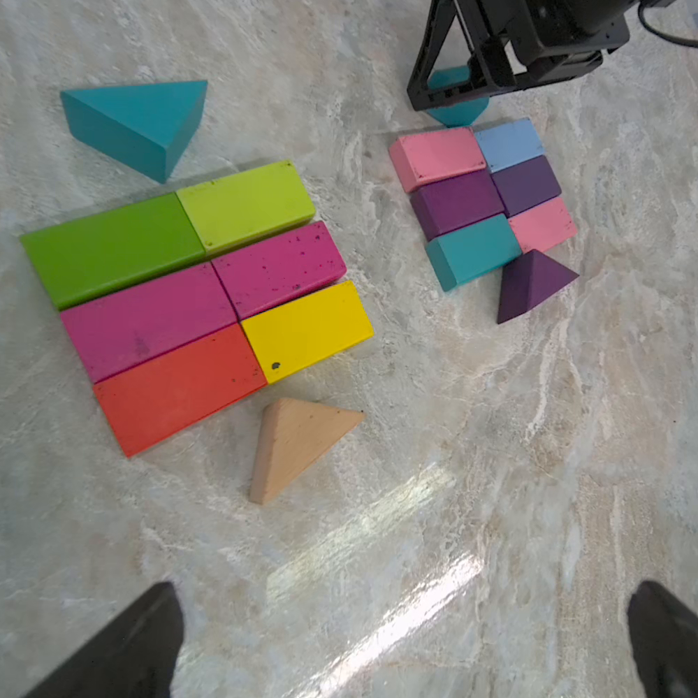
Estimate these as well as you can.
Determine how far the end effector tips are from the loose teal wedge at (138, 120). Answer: 7.9 inches.
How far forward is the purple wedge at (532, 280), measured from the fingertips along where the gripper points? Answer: 8.2 inches.
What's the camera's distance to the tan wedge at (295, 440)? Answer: 7.8 inches.
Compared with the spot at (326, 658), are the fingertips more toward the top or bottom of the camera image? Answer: Top.
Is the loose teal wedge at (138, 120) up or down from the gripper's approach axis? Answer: Up.
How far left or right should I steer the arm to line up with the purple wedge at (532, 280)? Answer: Right by 3.0 inches.
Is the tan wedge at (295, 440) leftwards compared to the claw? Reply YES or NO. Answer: YES.
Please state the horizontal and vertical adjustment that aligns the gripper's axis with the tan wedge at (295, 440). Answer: Left by 1.9 inches, down by 1.5 inches.
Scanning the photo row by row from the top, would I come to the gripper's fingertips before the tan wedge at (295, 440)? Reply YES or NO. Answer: NO.
